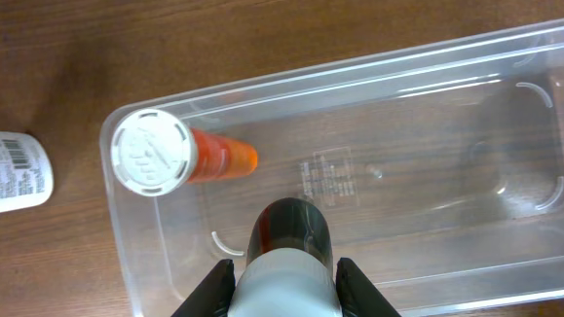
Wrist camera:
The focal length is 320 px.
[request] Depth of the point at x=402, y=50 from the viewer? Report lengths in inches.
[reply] about 9.8 inches
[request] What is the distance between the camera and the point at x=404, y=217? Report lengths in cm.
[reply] about 25.2 centimeters
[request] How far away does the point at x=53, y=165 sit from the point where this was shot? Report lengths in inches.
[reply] about 11.1 inches
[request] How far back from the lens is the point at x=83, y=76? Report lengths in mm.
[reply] about 279 millimeters
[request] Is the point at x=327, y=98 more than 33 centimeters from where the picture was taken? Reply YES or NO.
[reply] NO
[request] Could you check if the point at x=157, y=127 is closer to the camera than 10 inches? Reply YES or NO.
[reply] YES
